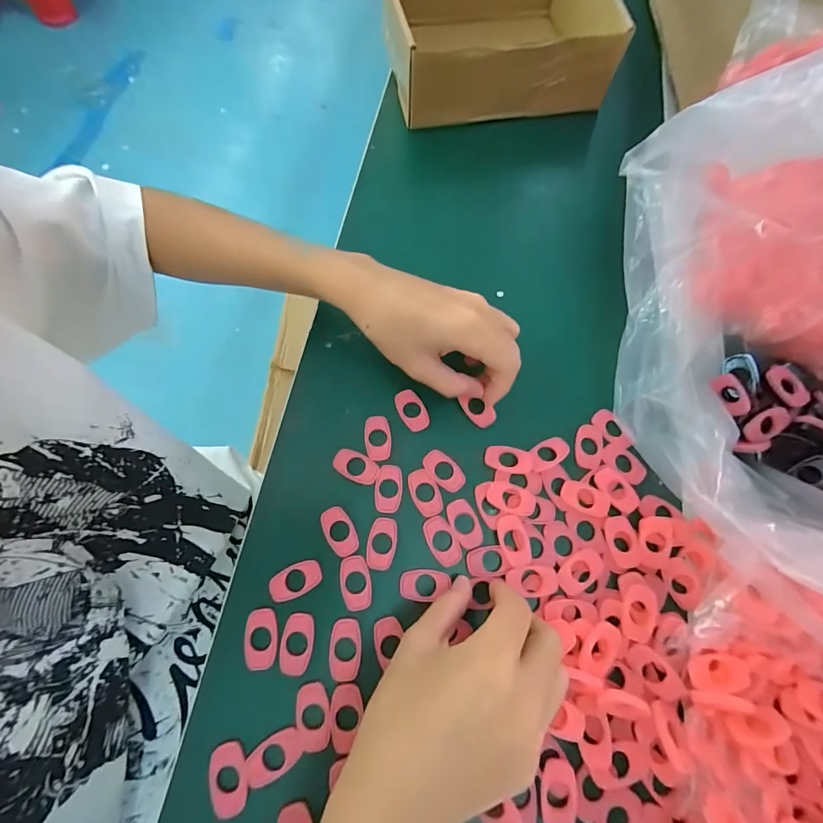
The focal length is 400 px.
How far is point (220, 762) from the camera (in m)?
0.217
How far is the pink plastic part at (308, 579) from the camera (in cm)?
25.2
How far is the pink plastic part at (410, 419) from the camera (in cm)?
29.4
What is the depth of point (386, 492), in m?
0.271
